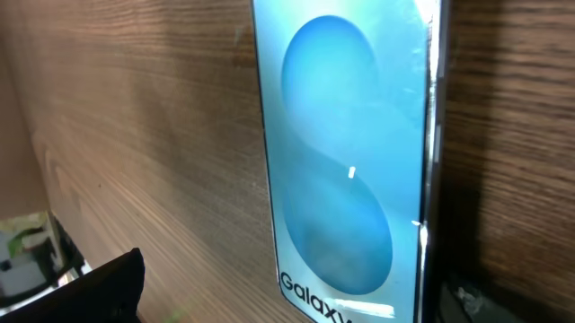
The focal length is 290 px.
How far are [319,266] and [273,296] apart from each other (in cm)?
6.0

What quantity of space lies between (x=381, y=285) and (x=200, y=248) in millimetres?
144

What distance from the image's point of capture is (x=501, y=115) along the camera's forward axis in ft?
0.236

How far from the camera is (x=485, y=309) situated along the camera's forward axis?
68mm

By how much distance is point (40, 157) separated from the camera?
1.978ft

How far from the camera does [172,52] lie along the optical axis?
0.165m

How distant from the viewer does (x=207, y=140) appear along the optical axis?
16.4cm

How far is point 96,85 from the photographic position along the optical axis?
264 mm

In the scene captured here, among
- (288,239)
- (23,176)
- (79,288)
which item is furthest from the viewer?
(23,176)

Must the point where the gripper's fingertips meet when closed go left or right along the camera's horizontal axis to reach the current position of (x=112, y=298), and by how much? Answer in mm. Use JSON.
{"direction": "left", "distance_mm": 46}

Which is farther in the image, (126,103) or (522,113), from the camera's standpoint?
(126,103)

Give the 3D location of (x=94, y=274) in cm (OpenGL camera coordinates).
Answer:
(-4.8, -2.9, -7.4)

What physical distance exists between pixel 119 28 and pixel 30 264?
7.330ft

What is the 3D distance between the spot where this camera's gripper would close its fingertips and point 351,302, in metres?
0.033

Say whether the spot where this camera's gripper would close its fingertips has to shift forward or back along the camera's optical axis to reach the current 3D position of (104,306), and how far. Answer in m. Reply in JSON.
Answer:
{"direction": "back", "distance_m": 0.019}

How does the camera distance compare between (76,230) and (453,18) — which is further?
(76,230)

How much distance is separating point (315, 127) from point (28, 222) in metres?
2.307

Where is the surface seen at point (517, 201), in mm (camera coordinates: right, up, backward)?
(60, -11, -74)

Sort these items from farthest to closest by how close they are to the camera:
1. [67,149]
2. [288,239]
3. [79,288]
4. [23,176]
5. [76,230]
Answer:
[23,176] > [76,230] > [67,149] > [288,239] > [79,288]

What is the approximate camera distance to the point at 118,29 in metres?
0.204

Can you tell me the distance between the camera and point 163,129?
0.647ft

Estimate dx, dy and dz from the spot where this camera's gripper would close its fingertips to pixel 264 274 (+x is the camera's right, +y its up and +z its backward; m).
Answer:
(-0.011, -0.028, -0.066)

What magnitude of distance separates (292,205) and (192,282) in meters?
0.159

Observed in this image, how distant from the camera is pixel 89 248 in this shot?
1.644ft

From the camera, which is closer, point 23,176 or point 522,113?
point 522,113

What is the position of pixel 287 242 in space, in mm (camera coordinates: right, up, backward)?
(1, -35, -126)
